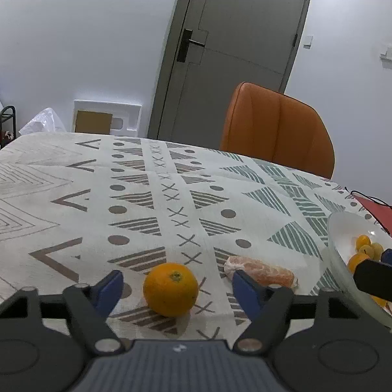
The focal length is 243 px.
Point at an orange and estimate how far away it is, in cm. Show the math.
Position in the image: (170, 289)
Edge pixels: (144, 280), (196, 298)
Span in pixels = sqrt((196 - 144)^2 + (298 - 280)^2) = 55 px
Real span ≈ 3.8 cm
Depth = focal length * real span / span in pixels = 243 * 3.8 / 55 = 16.8 cm
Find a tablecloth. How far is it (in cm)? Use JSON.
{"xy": [19, 201], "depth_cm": 22.1}
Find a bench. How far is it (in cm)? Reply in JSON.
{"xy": [51, 201], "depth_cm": 23.4}
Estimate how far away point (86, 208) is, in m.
0.23
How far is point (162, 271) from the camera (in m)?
0.16
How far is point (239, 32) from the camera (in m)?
1.23
